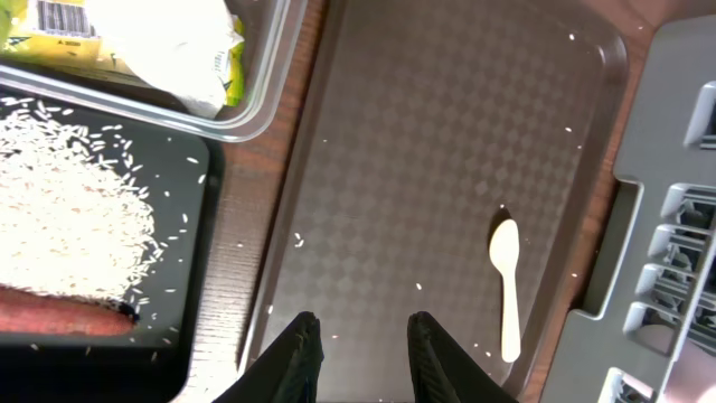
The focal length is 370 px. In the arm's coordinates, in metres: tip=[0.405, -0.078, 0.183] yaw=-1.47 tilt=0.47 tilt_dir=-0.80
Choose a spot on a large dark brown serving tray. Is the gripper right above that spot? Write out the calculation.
Large dark brown serving tray: pixel (463, 101)
Where the gripper would land: (264, 205)
Error right in the image: about 0.166 m
Error up in the image: about 0.082 m
Image right, in the arm's axes = (cos(yaw), sin(yaw)) = (cos(-1.47), sin(-1.47)) = (0.101, -0.995)
Image up, in the arm's axes = (-sin(yaw), cos(yaw)) = (0.995, 0.101)
Move = error right * image right + error up * image up = 0.166 * (0.101, -0.995) + 0.082 * (0.995, 0.101) = (0.098, -0.157) m
Goal = tip + move = (0.405, -0.078) + (0.098, -0.157) = (0.503, -0.235) m
Length of the move = sqrt(0.098^2 + (-0.157)^2) = 0.185 m
Lined up (within 0.02 m)? 0.185 >= 0.02, so no
